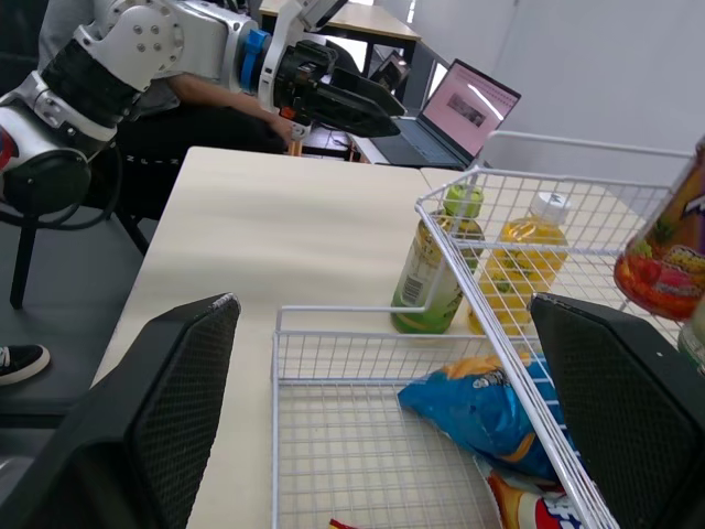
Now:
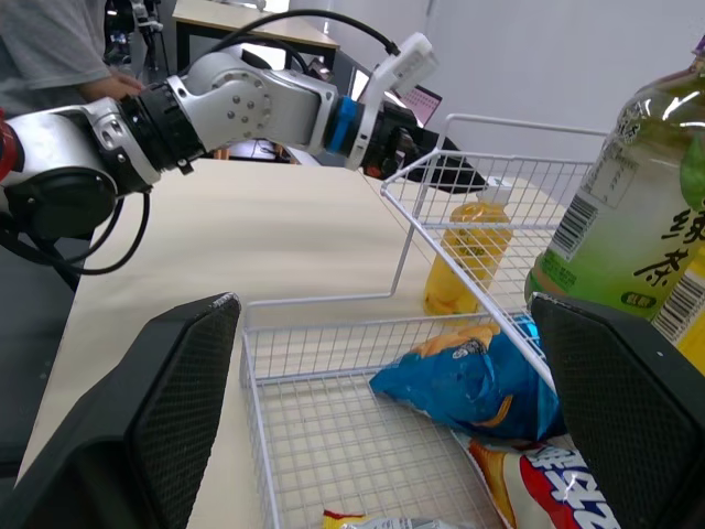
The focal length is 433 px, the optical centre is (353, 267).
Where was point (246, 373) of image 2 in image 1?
[273, 372]
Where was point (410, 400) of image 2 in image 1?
[433, 420]
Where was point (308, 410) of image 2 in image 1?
[333, 415]
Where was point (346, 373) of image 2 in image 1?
[375, 382]
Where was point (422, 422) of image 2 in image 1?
[445, 443]
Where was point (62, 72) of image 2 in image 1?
hidden
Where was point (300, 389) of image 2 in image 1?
[327, 393]
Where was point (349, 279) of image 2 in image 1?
[393, 285]
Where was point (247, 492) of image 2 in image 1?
[262, 488]
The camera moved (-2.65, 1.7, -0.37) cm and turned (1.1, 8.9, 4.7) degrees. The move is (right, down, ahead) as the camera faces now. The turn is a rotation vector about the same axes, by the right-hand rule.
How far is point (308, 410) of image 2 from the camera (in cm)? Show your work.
Same point in image 1: (333, 415)
Lens distortion: small
With the camera's turn undone = (333, 415) rotated by (-1.1, -8.9, -4.7) degrees = (277, 431)
Disparity in x = 277 - 308 = -31 px
Pixels from centre = 277 - 353 = -76 px
Depth = (focal length * move right - pixels from centre * move ahead) / disparity = (433 * (-2.65) - (-76) * (-0.37)) / (-31) = (-1147.45 - 28.12) / (-31) = -1175.57 / (-31) = 37.9 cm
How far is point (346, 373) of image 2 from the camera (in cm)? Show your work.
Same point in image 1: (375, 382)
Lens distortion: small
With the camera's turn undone = (375, 382) rotated by (-1.1, -8.9, -4.7) degrees = (317, 392)
Disparity in x = 317 - 346 = -29 px
Pixels from centre = 317 - 353 = -36 px
Depth = (focal length * move right - pixels from centre * move ahead) / disparity = (433 * (-2.65) - (-36) * (-0.37)) / (-29) = (-1147.45 - 13.32) / (-29) = -1160.77 / (-29) = 40.0 cm
